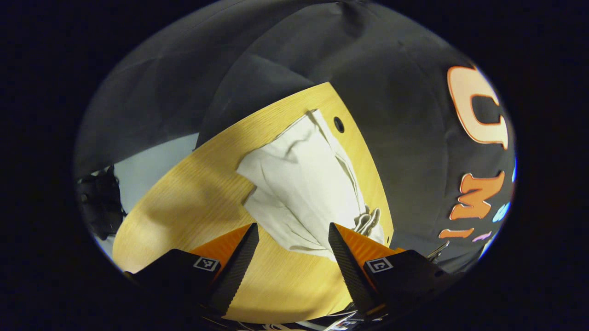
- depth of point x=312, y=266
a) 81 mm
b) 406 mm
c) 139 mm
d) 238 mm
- d
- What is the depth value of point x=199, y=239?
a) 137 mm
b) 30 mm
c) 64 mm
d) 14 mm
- a
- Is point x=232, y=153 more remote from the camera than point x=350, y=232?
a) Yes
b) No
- a
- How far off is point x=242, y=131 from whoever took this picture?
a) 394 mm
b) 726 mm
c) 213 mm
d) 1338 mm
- c
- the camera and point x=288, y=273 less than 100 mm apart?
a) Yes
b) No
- b
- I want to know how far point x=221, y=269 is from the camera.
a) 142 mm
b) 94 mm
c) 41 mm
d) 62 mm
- d
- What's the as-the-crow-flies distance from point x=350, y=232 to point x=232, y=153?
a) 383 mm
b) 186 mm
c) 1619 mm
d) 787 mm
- b
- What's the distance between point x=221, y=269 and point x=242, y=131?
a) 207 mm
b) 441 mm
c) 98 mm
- a
